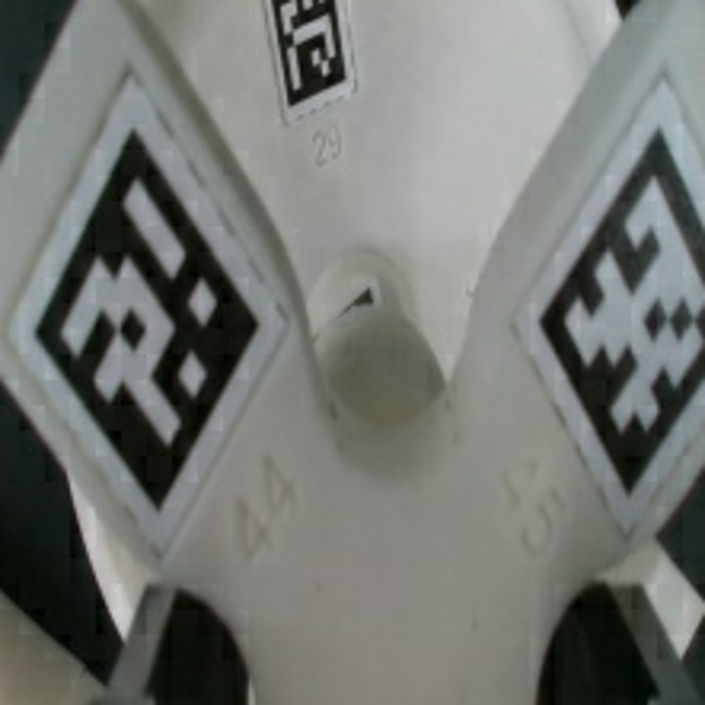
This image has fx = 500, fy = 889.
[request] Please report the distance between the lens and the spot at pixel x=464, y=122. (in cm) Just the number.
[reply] 17.3
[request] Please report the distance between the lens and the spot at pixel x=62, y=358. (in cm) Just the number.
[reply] 6.1
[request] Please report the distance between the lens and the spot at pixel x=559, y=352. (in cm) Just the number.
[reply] 6.4
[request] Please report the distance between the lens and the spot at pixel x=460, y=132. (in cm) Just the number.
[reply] 17.3
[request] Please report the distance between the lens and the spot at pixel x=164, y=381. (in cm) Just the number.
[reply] 6.3
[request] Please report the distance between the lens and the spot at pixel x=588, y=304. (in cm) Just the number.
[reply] 6.3
